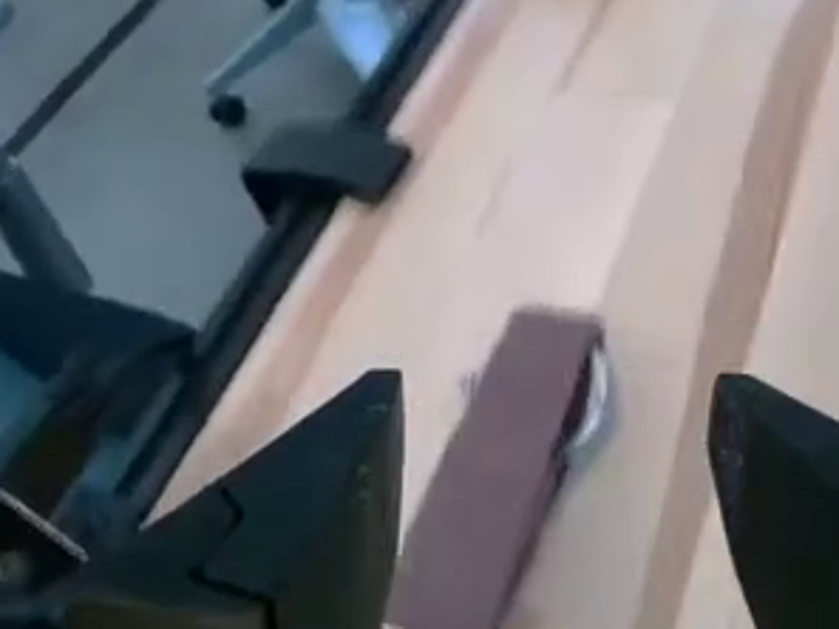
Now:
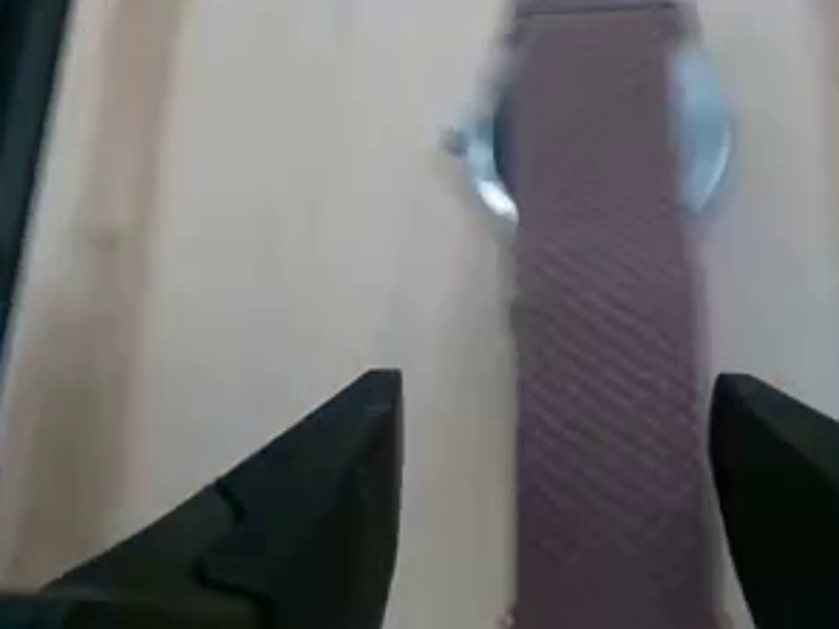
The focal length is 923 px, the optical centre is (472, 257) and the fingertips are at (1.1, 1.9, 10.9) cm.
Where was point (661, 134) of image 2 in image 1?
[572, 392]
